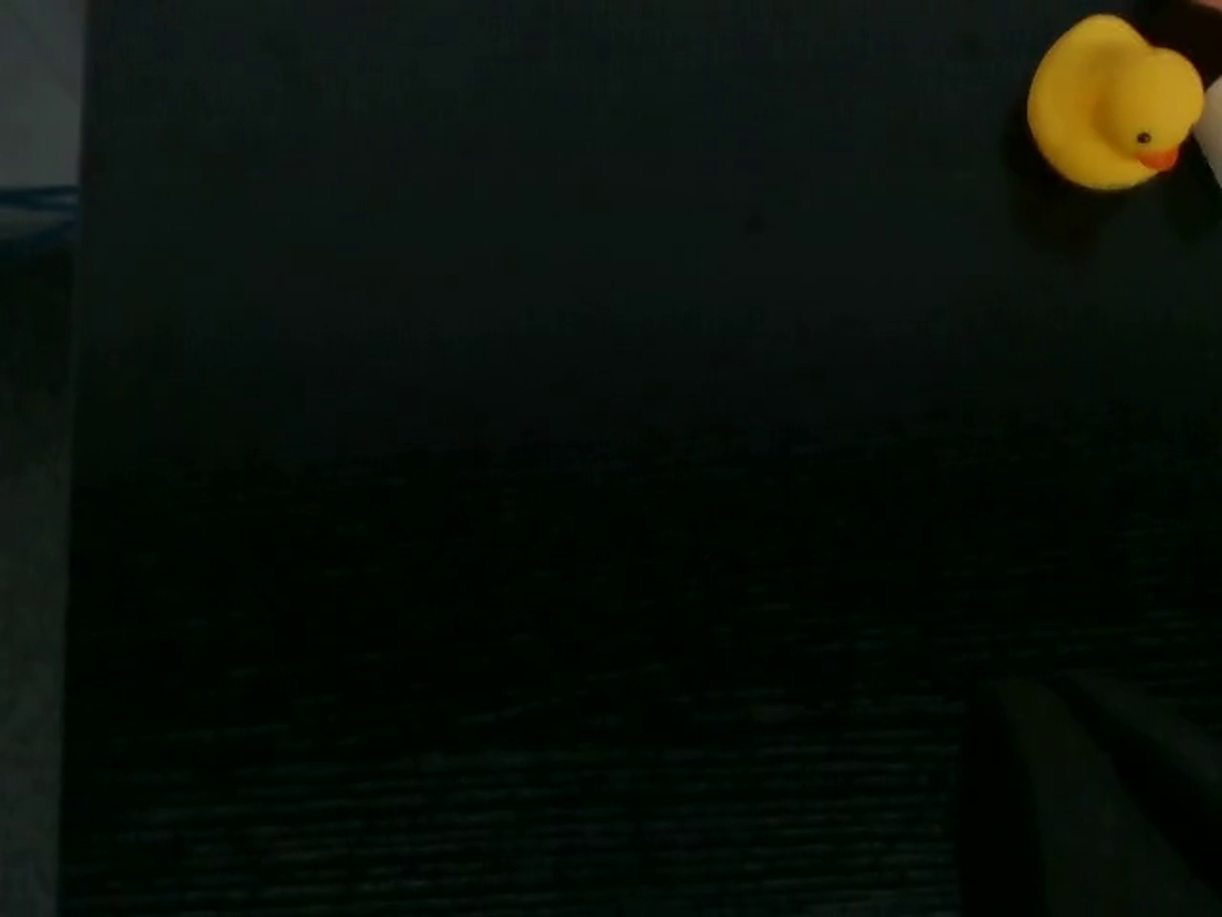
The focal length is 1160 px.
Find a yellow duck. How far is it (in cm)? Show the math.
Pixel: (1108, 79)
Edge pixels: (1037, 67), (1179, 150)
Apparent size = √((1179 - 1037)² + (150 - 67)²) = 164 px
Actual size ≈ 5.7 cm
Depth = focal length · actual size / apparent size = 1160 · 5.7 / 164 = 40.3 cm
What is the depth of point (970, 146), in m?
0.399
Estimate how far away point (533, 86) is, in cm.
39.6
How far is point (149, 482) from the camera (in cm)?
35.4
